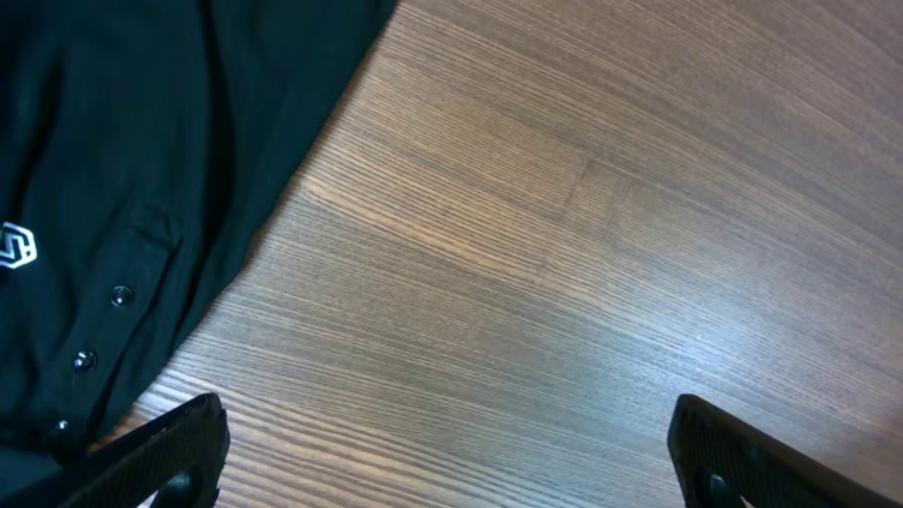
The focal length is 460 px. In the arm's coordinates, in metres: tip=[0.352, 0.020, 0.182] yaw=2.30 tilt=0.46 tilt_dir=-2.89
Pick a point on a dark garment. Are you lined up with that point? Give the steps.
Dark garment: pixel (171, 93)
Going straight down, the gripper lands at: (381, 293)
Error right in the image ≈ -0.112 m
Error up in the image ≈ 0.111 m
Image right, in the arm's axes = (cos(yaw), sin(yaw)) = (cos(2.30), sin(2.30)) = (-0.666, 0.746)
Image up, in the arm's axes = (-sin(yaw), cos(yaw)) = (-0.746, -0.666)
Move = error right × image right + error up × image up = -0.112 × (-0.666, 0.746) + 0.111 × (-0.746, -0.666) = (-0.008, -0.157) m
Goal = tip + move = (0.352, 0.020) + (-0.008, -0.157) = (0.344, -0.137) m
Length of the move = √((-0.008)² + (-0.157)²) = 0.157 m
Lined up (within 0.02 m)? 0.157 ≥ 0.02, so no
